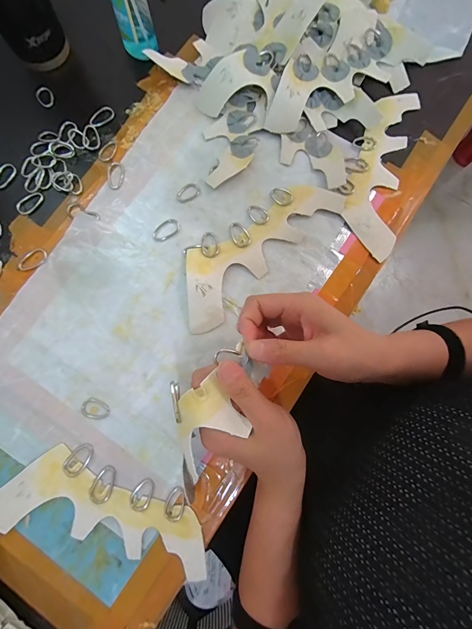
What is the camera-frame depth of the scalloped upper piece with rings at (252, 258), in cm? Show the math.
Edges: (190, 332), (339, 194)
True size across the view ≈ 23.3 cm
Size in the image = √((339 - 190)² + (332 - 194)²) = 203 px
Focal length ≈ 310 px
Depth = focal length · true size / size in the image = 310 · 23.3 / 203 = 35.6 cm
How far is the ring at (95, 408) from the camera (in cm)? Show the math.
Edges: (80, 409), (110, 409)
True size across the view ≈ 3.1 cm
Size in the image = 110 - 80 = 30 px
Depth = focal length · true size / size in the image = 310 · 3.1 / 30 = 32.0 cm
